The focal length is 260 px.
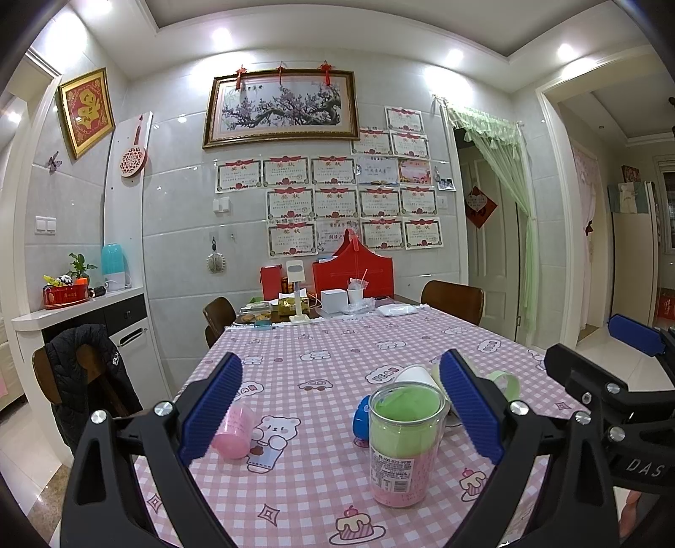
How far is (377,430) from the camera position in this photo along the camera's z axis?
0.635ft

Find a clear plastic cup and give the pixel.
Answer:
(405, 442)

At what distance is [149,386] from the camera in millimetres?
1132

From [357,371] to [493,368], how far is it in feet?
0.988

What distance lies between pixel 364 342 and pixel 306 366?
0.664 feet

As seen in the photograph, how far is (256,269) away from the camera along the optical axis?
141.8cm

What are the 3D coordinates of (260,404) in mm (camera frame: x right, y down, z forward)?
(-144, 223, 421)

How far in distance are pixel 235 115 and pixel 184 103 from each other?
0.416 meters

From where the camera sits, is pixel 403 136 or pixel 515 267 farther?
pixel 515 267

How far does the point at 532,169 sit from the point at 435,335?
2142mm

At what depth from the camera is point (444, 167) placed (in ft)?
5.182

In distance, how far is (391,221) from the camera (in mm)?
1545

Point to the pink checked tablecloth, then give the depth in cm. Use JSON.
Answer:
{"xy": [312, 484], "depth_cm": 23.7}

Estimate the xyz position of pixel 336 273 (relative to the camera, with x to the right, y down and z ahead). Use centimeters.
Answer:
(-1.2, -4.1, 130.5)

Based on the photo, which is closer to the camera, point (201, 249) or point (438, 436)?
point (438, 436)

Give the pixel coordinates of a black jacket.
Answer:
[69,374]

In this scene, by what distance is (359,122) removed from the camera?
4.711ft

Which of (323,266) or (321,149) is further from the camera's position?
(321,149)

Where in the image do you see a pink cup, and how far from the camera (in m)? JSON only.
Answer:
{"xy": [234, 430], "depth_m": 0.277}

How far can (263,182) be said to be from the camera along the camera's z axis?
4.501 ft

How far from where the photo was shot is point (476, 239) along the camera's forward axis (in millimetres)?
2321
